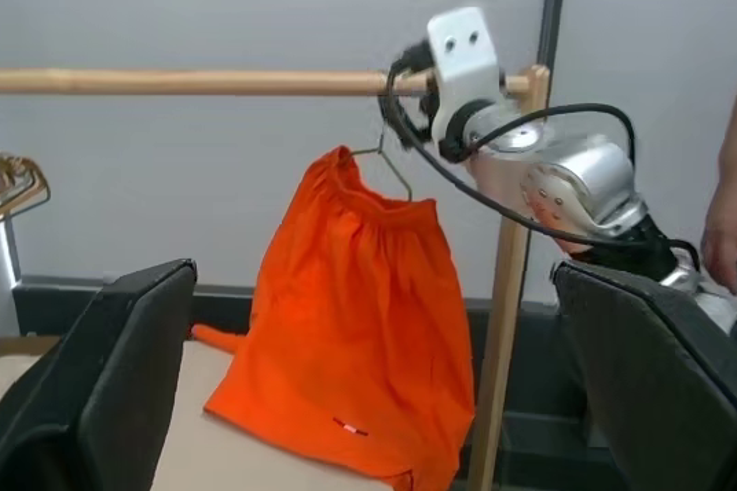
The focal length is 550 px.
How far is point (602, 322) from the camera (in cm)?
9.0
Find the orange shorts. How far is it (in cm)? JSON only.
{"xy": [356, 318], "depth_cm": 59.0}
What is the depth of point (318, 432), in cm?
52.5
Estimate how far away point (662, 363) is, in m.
0.07
